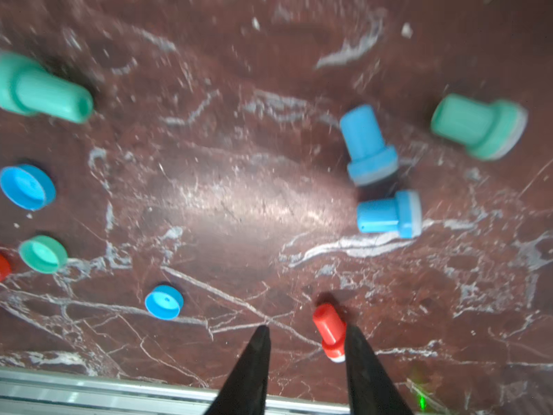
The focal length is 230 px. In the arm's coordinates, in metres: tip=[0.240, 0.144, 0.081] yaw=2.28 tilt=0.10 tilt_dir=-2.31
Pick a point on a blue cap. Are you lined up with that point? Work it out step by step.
Blue cap: pixel (163, 301)
Going straight down, the gripper lands at: (309, 240)
Gap right in the image ≈ -0.116 m
Gap up in the image ≈ -0.052 m
Image right, in the arm's axes = (cos(yaw), sin(yaw)) = (cos(2.28), sin(2.28)) = (-0.651, 0.759)
Image up, in the arm's axes = (-sin(yaw), cos(yaw)) = (-0.759, -0.651)
Move = gap right × image right + gap up × image up = -0.116 × (-0.651, 0.759) + (-0.052) × (-0.759, -0.651) = (0.115, -0.054) m
New position = tip + move = (0.240, 0.144) + (0.115, -0.054) = (0.355, 0.090) m
Distance to move = √(0.115² + (-0.054)²) = 0.127 m
Lined up (within 0.02 m)? 0.127 ≥ 0.02, so no
